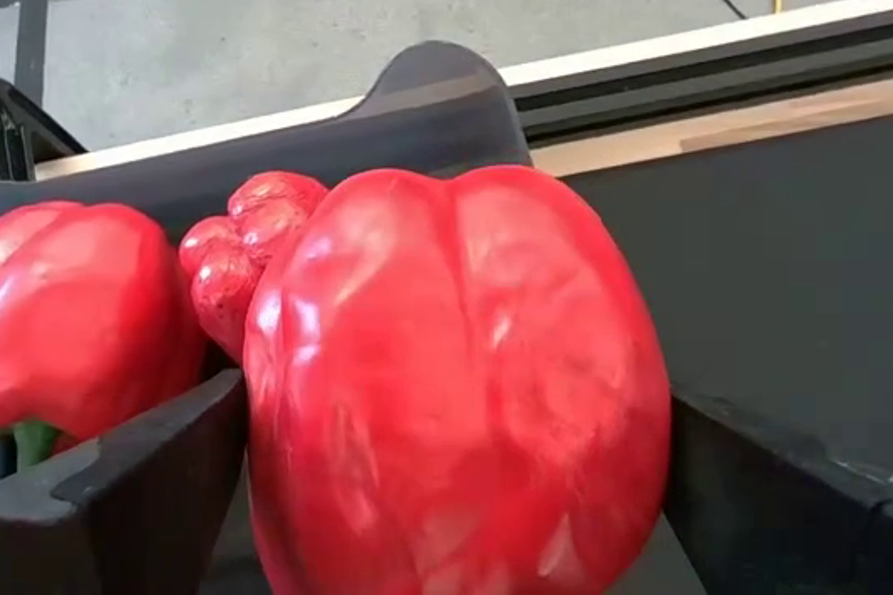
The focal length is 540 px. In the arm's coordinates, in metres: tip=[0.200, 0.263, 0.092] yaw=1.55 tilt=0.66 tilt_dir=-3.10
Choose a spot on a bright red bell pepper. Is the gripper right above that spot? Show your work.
Bright red bell pepper: at (463, 361)
Spot straight below the gripper: (441, 393)
Error right in the image ≈ 0.002 m
Error up in the image ≈ 0.001 m
Image right, in the arm's axes = (cos(yaw), sin(yaw)) = (cos(1.55), sin(1.55)) = (0.021, 1.000)
Image up, in the arm's axes = (-sin(yaw), cos(yaw)) = (-1.000, 0.021)
Move = error right × image right + error up × image up = 0.002 × (0.021, 1.000) + 0.001 × (-1.000, 0.021) = (-0.001, 0.002) m
New position = tip + move = (0.200, 0.263) + (-0.001, 0.002) = (0.199, 0.265) m
Distance to move = √((-0.001)² + 0.002²) = 0.002 m
Lined up (within 0.02 m)? 0.002 < 0.02, so yes
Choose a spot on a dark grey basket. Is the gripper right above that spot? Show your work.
Dark grey basket: at (429, 93)
Spot straight below the gripper: (441, 393)
Error right in the image ≈ 0.000 m
Error up in the image ≈ 0.089 m
Image right, in the arm's axes = (cos(yaw), sin(yaw)) = (cos(1.55), sin(1.55)) = (0.021, 1.000)
Image up, in the arm's axes = (-sin(yaw), cos(yaw)) = (-1.000, 0.021)
Move = error right × image right + error up × image up = 0.000 × (0.021, 1.000) + 0.089 × (-1.000, 0.021) = (-0.089, 0.002) m
New position = tip + move = (0.200, 0.263) + (-0.089, 0.002) = (0.111, 0.265) m
Distance to move = √((-0.089)² + 0.002²) = 0.089 m
Lined up (within 0.02 m)? 0.089 ≥ 0.02, so no
